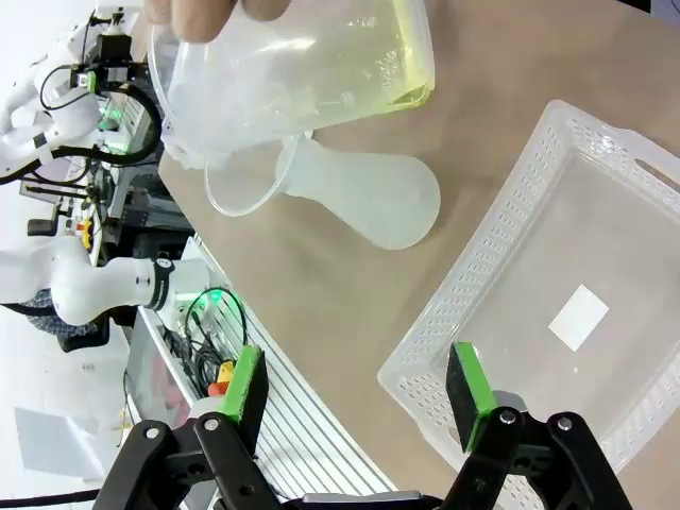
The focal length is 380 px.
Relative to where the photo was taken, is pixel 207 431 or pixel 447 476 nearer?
pixel 207 431

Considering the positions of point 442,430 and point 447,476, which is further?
point 447,476

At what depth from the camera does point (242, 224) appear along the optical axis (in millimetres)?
623

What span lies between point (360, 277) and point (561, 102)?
29.5 centimetres

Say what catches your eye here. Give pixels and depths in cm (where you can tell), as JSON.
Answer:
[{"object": "worktop", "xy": [553, 64], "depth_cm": 32.0}, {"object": "liquid", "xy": [362, 75]}]

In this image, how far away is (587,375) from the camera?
11.30 inches

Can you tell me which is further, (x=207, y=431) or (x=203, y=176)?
(x=203, y=176)

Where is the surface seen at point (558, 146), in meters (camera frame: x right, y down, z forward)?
(0.192, -0.103, 0.294)

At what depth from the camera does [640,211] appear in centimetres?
26.7

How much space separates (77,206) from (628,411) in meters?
2.72

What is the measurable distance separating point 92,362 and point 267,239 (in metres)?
2.69

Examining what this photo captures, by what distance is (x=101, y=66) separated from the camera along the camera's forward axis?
41.7 cm

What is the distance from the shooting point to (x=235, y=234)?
2.085ft

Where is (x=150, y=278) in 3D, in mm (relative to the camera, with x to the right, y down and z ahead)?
(-437, 40, 799)

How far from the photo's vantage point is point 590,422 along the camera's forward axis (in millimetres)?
278

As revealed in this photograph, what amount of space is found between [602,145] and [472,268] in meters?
0.15

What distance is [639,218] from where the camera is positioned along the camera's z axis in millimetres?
268

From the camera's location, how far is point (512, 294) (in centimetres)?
34.2
